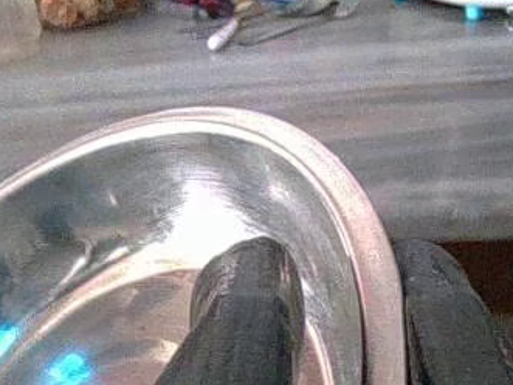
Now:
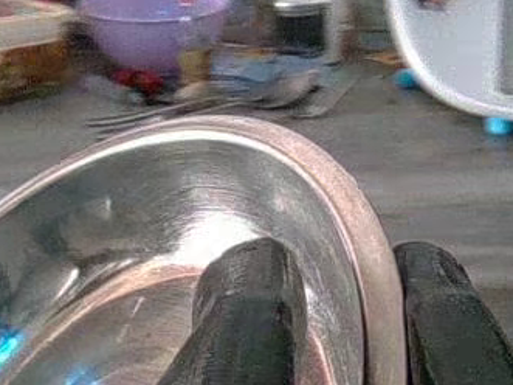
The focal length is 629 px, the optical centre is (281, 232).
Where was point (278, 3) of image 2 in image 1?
out of view
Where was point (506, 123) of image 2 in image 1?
[478, 10]
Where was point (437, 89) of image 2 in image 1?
out of view
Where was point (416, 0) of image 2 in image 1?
out of view
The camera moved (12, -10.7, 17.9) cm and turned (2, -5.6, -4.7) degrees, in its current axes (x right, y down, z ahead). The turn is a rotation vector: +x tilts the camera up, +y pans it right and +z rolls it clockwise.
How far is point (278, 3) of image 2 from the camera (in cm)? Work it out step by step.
Match in image 1: out of view, so can't triangulate
Estimated depth ≈ 59.0 cm
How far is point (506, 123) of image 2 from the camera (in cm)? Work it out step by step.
Match in image 1: (478, 10)
Lens distortion: small
With the camera's turn undone = (478, 10) rotated by (-2, 5.6, 4.7) degrees = (563, 46)
Parallax in y = 46 - 123 = -77 px
Pixels from centre = 46 - 232 = -186 px
Depth = (focal length × move down - pixels from centre × move ahead) / parallax = (629 × (-10.7) - (-186) × 17.9) / (-77) = (-6730.3 - (-3329.4)) / (-77) = -3400.9 / (-77) = 44.2 cm
